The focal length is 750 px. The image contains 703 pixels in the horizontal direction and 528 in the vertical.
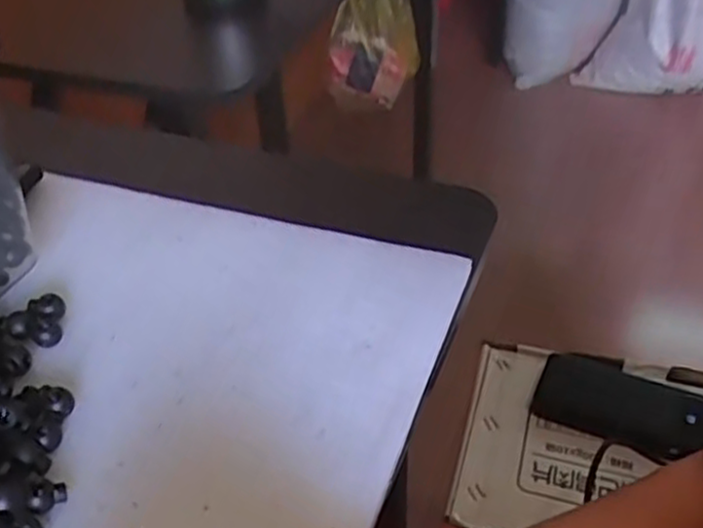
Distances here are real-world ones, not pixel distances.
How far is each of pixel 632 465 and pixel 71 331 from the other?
518mm

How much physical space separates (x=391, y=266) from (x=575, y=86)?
1.845 m

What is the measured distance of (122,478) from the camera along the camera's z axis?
33.7 cm

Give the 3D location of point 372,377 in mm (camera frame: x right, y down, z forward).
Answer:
(11, 57, 376)

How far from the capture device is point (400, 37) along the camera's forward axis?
1242mm

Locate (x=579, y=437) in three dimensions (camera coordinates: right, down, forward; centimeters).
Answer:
(21.8, 16.6, 71.5)

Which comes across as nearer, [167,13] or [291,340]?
[291,340]

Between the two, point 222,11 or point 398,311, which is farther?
point 222,11

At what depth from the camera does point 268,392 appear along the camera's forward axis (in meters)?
0.378

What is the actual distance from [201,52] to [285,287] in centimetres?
44.9

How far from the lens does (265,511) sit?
0.323 metres

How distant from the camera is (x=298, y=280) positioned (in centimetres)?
43.4

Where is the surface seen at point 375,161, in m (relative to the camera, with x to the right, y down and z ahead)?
(0.043, -0.186, 1.387)

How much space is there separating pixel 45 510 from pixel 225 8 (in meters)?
0.566

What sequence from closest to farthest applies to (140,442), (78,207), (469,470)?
1. (140,442)
2. (78,207)
3. (469,470)

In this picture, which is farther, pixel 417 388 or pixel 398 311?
pixel 398 311

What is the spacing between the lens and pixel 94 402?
37.1 centimetres

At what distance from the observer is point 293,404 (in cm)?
37.1

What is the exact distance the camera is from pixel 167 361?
0.396 metres

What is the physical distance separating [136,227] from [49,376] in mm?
122

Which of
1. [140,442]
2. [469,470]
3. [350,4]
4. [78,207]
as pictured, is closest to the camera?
[140,442]

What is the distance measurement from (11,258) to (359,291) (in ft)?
0.636

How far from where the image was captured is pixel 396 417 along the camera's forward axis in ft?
1.174
